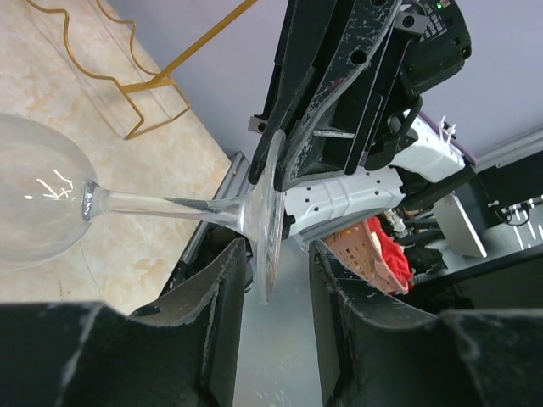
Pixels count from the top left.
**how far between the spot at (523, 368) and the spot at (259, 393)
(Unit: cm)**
Around 54.6 cm.

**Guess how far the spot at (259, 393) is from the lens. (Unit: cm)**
Approximately 50.8 cm.

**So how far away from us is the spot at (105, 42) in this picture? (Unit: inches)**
It's roughly 22.0 in from the lens.

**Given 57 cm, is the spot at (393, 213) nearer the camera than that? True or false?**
False.

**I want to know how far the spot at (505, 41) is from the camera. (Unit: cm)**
It's 61.3 cm away.

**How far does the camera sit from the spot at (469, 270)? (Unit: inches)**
The spot at (469, 270) sits about 128.1 in away.

